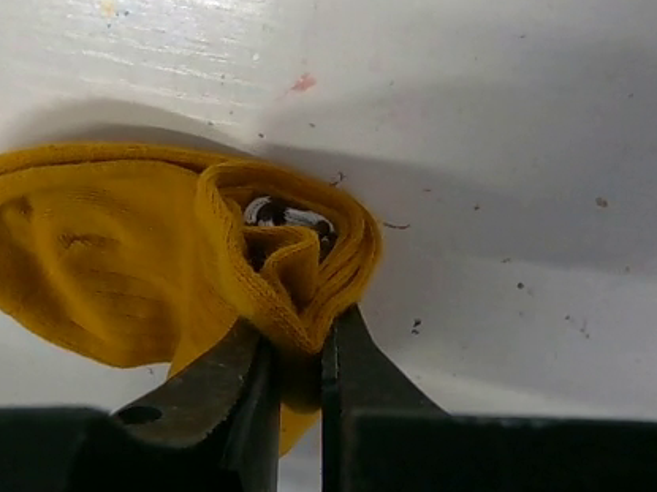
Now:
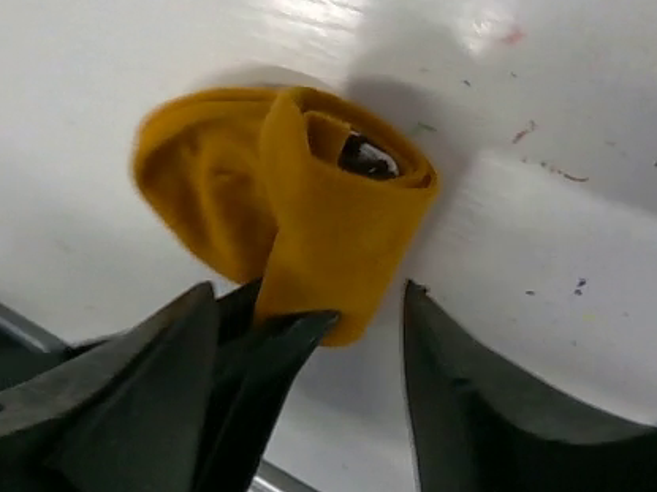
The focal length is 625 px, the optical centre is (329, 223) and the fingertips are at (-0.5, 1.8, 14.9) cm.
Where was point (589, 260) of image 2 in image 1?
[422, 301]
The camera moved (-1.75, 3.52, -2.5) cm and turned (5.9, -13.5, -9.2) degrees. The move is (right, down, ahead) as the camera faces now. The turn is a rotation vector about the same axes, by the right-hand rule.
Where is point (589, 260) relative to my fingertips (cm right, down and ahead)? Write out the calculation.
In image 1: (422, 301)
Lens distortion: small
With the camera's turn undone = (422, 301) rotated by (-5.9, 13.5, 9.2) degrees = (563, 402)
Parallax in y = 402 − 260 = 142 px
Pixels from centre = 402 − 223 = 179 px
Depth = (focal length × move down − pixels from centre × move ahead) / parallax = (625 × 3.52 − 179 × (-2.5)) / 142 = (2200 − (-447.5)) / 142 = 2647.5 / 142 = 18.6 cm
Right of the camera = (x − centre x) × depth / focal length = (589 − 329) × 18.6 / 625 = 7.7 cm
Down from the camera = (y − centre y) × depth / focal length = (260 − 223) × 18.6 / 625 = 1.1 cm
From the fingertips = (right, down, depth) − fingertips = (7.7, 1.1, 18.6) − (-0.5, 1.8, 14.9) = (8.2, -0.7, 3.7) cm
Is that point where the fingertips would close? no
